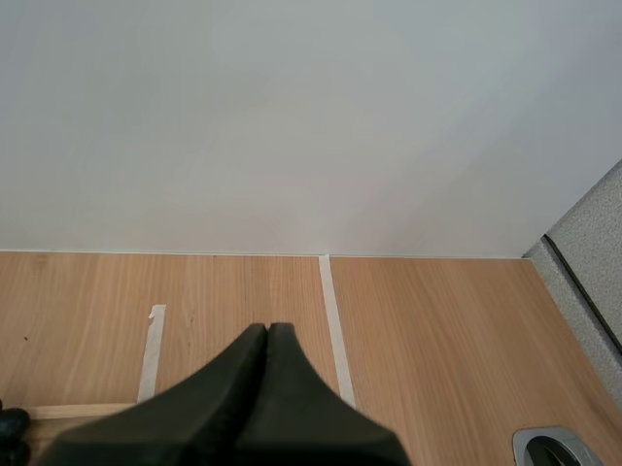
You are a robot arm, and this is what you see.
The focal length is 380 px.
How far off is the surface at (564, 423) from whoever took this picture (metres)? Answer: It's 0.346 metres away.
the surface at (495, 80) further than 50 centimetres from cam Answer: no
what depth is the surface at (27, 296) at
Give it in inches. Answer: It's 13.1 inches away.
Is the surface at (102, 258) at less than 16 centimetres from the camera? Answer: no
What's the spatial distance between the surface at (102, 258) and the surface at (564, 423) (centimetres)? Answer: The distance is about 46.8 centimetres.
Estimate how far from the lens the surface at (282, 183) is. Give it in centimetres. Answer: It's roughly 33.0 centimetres from the lens.
